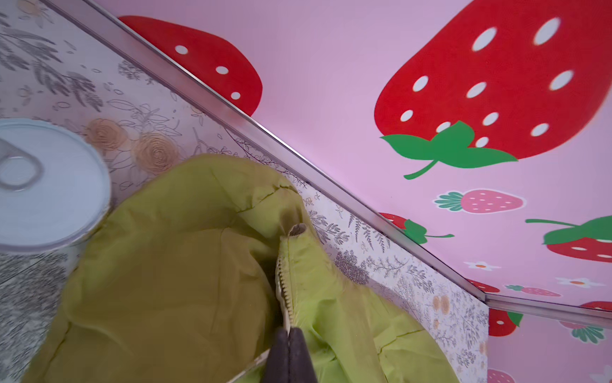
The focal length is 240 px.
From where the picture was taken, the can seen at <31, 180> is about 13cm away.
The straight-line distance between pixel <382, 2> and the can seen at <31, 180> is 25cm.
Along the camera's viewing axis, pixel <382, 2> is 18cm out.
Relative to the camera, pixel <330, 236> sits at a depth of 35cm.
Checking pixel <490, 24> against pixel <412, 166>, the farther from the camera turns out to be pixel <412, 166>.
